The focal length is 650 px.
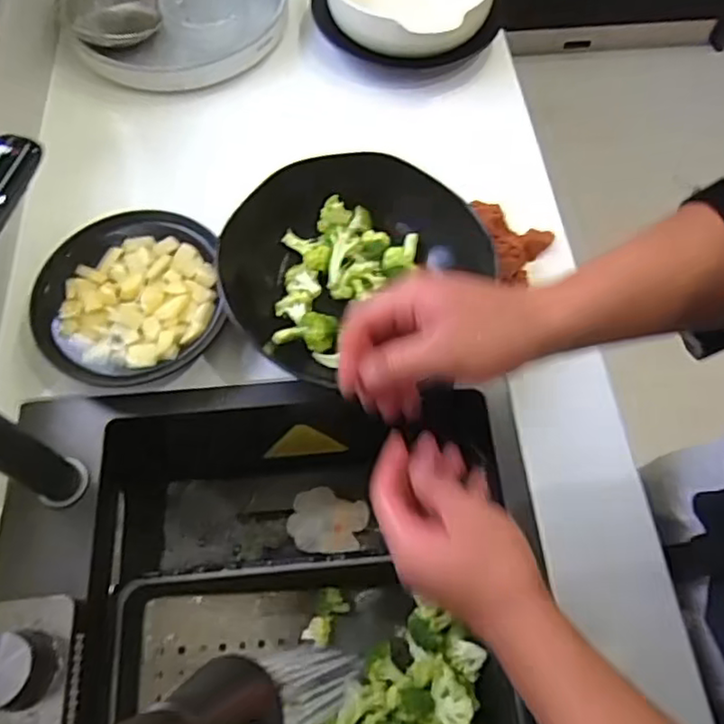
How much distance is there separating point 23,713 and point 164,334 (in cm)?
30.7

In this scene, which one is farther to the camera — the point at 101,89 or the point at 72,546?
the point at 101,89

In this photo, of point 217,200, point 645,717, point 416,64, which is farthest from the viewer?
point 217,200

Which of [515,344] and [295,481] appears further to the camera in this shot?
[295,481]

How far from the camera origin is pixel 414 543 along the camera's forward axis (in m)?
0.430

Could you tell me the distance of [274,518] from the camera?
79.9 cm

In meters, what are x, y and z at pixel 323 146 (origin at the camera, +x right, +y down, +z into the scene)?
(-0.052, -0.292, 0.834)

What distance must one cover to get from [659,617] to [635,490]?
101mm

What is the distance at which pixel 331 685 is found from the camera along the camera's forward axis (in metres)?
0.630

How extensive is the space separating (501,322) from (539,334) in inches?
0.94

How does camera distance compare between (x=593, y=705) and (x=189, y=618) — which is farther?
(x=189, y=618)

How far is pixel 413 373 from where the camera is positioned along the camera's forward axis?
1.284 ft

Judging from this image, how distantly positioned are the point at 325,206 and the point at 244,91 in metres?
0.257

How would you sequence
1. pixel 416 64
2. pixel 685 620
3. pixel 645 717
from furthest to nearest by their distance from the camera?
pixel 416 64
pixel 685 620
pixel 645 717

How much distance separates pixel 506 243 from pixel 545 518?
0.879ft

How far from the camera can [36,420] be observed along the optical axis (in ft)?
2.038

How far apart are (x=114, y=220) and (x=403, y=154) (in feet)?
1.269

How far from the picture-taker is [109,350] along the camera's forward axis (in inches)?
24.02

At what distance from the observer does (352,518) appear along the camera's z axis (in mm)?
781

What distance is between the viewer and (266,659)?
0.636 metres

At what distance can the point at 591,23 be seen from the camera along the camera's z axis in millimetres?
1832

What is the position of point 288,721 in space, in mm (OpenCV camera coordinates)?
(-64, 308, 607)

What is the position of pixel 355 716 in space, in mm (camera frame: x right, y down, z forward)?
(-6, 308, 616)
